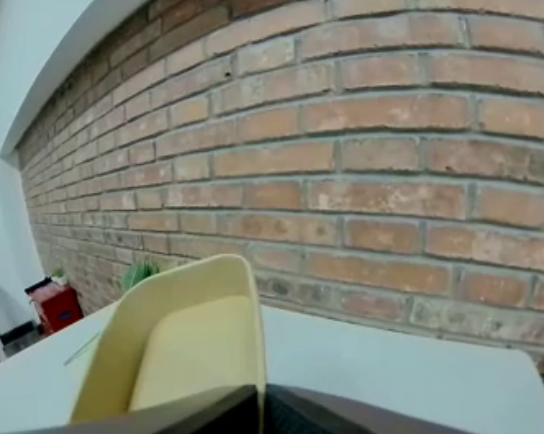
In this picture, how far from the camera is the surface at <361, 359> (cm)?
29.6 cm
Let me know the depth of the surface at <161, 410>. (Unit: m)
0.066 m
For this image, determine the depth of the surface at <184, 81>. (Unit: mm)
477 mm
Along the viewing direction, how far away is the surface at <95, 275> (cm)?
86.7 cm
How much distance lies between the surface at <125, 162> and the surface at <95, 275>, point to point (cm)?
56.3 cm
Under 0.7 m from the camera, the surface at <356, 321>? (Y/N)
Y
